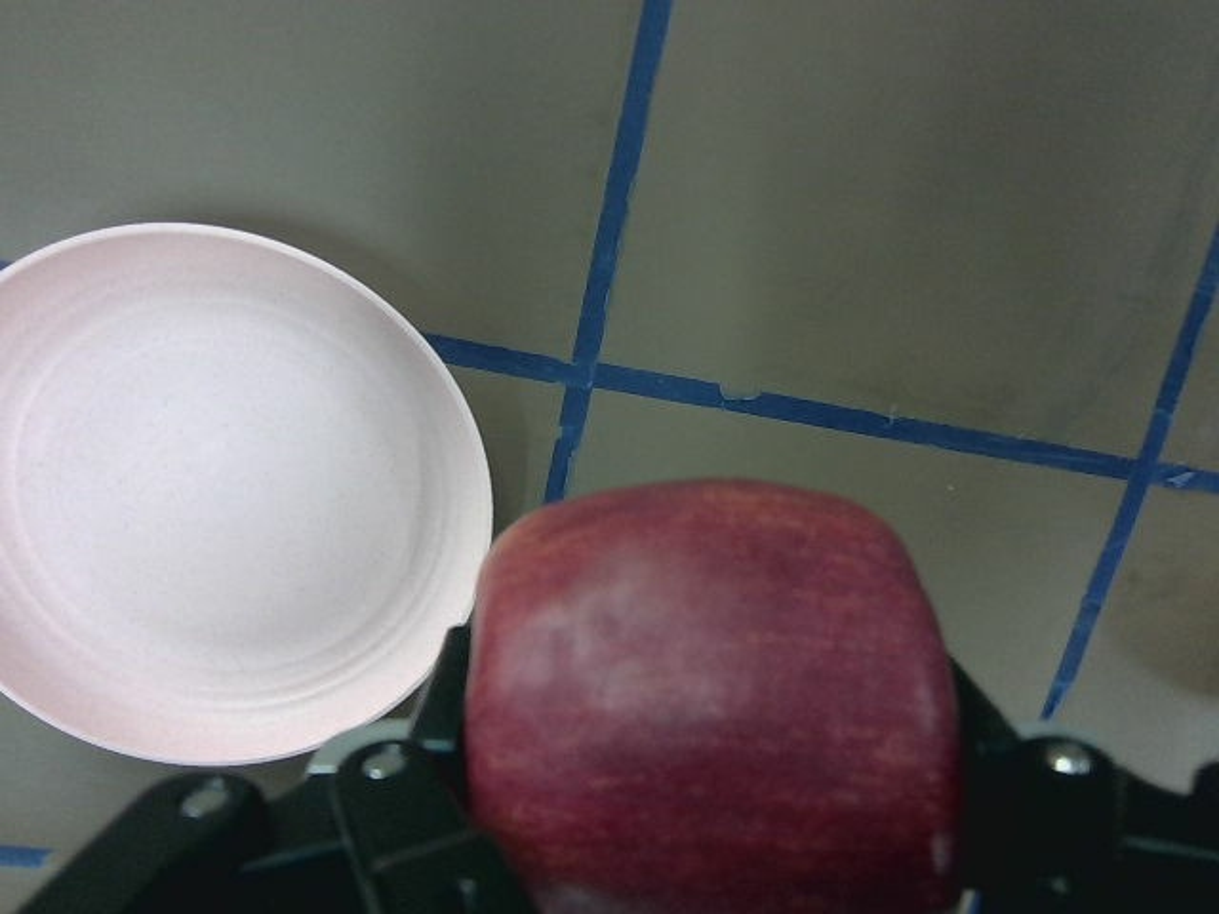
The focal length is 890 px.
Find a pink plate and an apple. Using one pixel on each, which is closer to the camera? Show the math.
Pink plate: pixel (248, 484), depth ≈ 33.1 cm
Apple: pixel (713, 703), depth ≈ 11.5 cm
Compare the depths: 11.5 < 33.1
Closer to the camera: apple
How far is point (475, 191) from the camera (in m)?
0.32
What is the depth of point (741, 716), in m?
0.11
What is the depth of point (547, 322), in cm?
33.4
